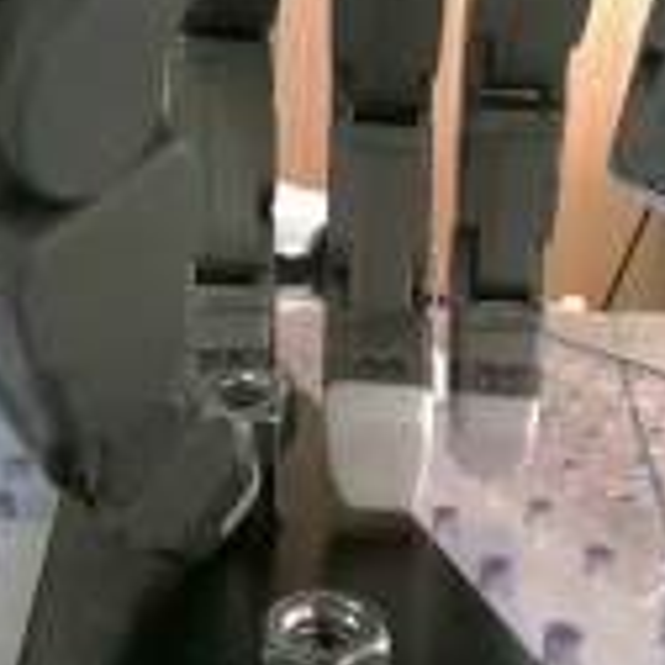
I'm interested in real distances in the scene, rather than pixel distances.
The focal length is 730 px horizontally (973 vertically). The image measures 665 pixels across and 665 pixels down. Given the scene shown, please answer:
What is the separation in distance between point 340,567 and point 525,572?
4.2 centimetres

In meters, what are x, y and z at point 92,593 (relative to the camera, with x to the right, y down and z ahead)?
(-0.037, 0.031, 0.112)

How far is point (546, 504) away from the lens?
175 mm

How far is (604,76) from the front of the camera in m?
3.050

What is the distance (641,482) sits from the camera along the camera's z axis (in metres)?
0.193

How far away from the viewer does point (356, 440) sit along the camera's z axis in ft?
0.477

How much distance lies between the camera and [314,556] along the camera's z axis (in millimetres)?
126

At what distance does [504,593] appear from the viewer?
5.26 inches

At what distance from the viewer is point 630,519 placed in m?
0.168

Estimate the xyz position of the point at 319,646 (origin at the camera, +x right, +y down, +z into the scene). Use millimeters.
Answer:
(-1, 25, 76)

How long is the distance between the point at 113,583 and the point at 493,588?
6.9cm

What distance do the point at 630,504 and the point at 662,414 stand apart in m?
0.100

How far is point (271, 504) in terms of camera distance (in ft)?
0.456

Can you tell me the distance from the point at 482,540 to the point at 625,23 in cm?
331.1

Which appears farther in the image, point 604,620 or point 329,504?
point 329,504

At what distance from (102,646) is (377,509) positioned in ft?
0.204

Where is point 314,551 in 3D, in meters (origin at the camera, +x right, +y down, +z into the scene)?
(-0.003, 0.030, 0.128)

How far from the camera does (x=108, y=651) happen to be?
97 mm
